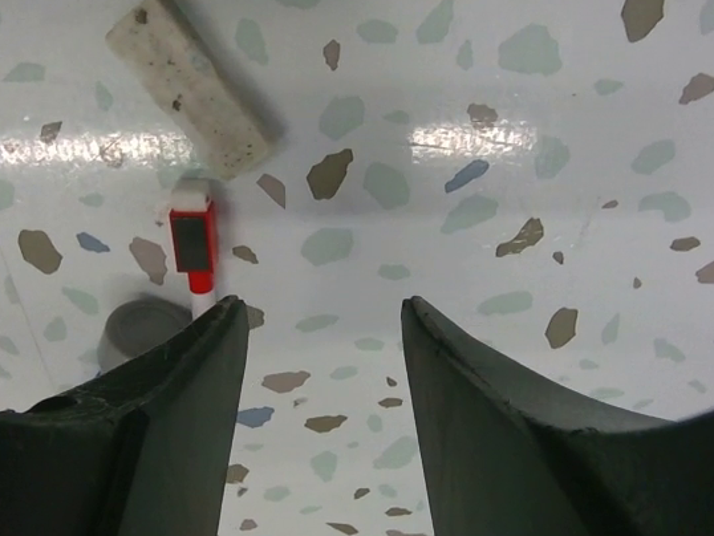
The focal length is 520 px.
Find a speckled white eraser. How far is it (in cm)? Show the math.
Location: (198, 104)
Endpoints: (131, 11), (247, 167)
Span in pixels = √((247 - 131)² + (167 - 11)²) = 194 px
Physical span ≈ 5.3 cm
Depth = focal length · physical span / span in pixels = 520 · 5.3 / 194 = 14.2 cm
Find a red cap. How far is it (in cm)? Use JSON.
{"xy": [193, 243], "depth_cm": 17.7}
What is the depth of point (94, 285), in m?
0.199
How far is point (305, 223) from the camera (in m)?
0.186
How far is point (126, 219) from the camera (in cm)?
18.5
